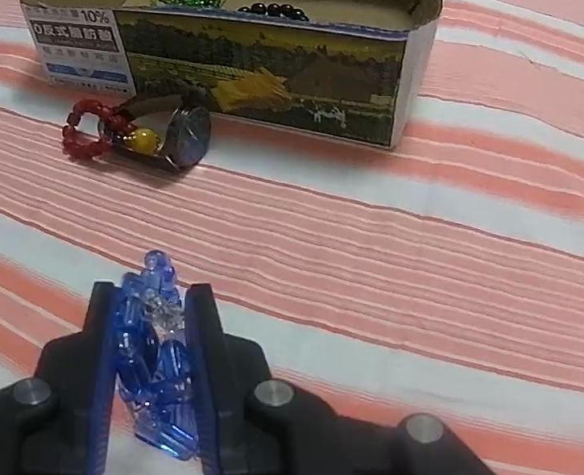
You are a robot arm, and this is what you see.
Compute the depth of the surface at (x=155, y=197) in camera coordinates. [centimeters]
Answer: The surface at (x=155, y=197) lies at roughly 28.9 centimetres from the camera.
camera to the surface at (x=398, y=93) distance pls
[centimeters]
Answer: In camera coordinates, the surface at (x=398, y=93) has a depth of 28.3 centimetres.
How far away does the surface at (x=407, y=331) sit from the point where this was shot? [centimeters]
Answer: The camera sees the surface at (x=407, y=331) at a depth of 24.5 centimetres.
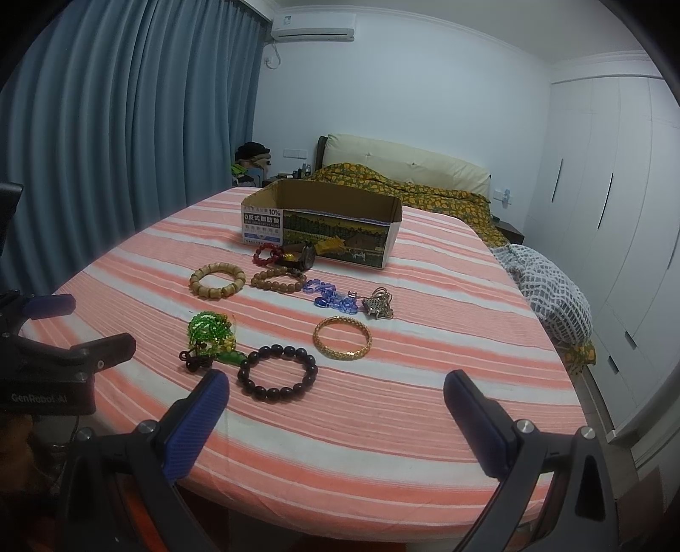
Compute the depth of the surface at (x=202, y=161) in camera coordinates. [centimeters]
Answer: The surface at (x=202, y=161) lies at roughly 162.6 centimetres from the camera.
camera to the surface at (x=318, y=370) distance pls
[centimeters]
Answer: In camera coordinates, the surface at (x=318, y=370) has a depth of 26.1 centimetres.
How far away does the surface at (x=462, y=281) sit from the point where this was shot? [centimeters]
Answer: The camera sees the surface at (x=462, y=281) at a depth of 45.5 centimetres.
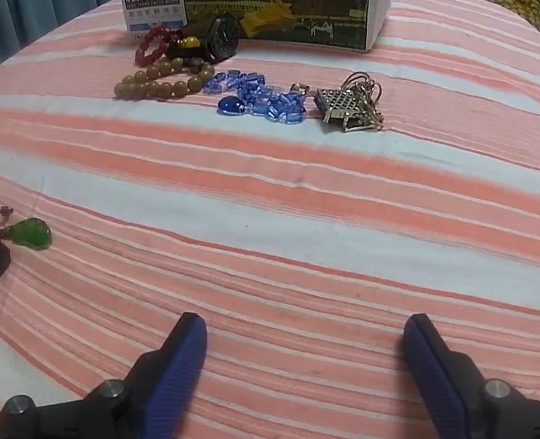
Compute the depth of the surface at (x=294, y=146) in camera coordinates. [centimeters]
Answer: The surface at (x=294, y=146) lies at roughly 19.4 centimetres from the camera.
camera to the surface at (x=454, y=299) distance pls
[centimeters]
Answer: In camera coordinates, the surface at (x=454, y=299) has a depth of 12.3 centimetres.
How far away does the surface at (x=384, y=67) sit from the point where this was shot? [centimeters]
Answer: The camera sees the surface at (x=384, y=67) at a depth of 26.8 centimetres.
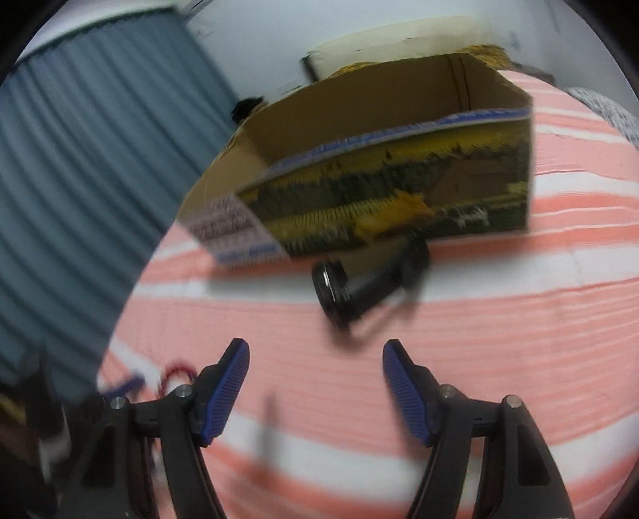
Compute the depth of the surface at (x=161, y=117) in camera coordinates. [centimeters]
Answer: The surface at (x=161, y=117) lies at roughly 116.0 centimetres from the camera.
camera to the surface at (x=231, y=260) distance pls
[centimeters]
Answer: In camera coordinates, the surface at (x=231, y=260) has a depth of 23.5 centimetres.
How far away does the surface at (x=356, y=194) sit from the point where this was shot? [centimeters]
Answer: The camera sees the surface at (x=356, y=194) at a depth of 13.8 centimetres.
